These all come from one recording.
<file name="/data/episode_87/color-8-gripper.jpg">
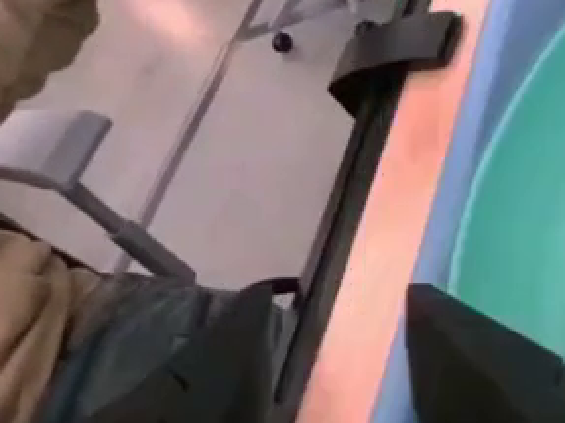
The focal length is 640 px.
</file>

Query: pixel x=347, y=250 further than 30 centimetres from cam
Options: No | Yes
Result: No
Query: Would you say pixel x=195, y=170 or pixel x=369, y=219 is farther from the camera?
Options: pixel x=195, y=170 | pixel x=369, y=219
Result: pixel x=195, y=170
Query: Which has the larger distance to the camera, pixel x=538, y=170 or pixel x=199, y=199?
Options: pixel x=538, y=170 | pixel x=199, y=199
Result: pixel x=199, y=199
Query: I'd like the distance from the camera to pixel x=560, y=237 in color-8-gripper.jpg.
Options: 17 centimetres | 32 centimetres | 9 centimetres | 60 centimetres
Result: 17 centimetres
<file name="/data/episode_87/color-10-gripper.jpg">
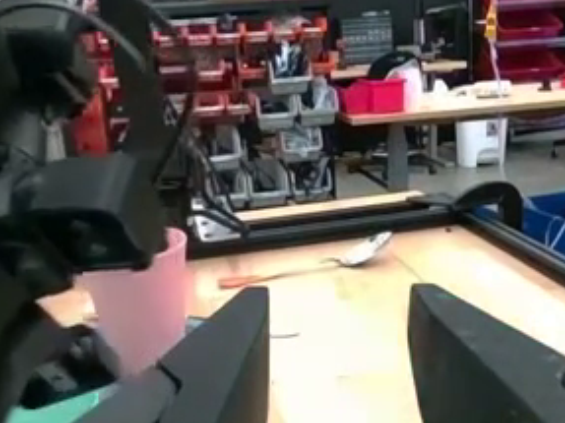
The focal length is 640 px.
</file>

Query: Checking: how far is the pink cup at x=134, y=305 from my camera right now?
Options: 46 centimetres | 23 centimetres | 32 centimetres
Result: 46 centimetres
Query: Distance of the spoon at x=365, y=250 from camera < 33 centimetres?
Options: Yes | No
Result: No
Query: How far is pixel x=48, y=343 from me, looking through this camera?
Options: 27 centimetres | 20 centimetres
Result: 27 centimetres
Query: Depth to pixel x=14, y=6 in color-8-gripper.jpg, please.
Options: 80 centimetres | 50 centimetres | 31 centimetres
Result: 50 centimetres
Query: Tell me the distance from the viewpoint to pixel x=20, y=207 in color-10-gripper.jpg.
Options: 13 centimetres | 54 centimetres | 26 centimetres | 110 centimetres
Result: 26 centimetres
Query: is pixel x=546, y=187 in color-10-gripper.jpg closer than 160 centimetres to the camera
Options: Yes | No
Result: No
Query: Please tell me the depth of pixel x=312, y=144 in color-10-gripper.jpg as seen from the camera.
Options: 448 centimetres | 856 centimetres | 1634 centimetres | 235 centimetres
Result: 235 centimetres
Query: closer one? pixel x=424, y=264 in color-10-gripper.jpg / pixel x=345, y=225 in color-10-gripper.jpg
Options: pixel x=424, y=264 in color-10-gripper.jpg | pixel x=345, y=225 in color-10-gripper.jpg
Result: pixel x=424, y=264 in color-10-gripper.jpg
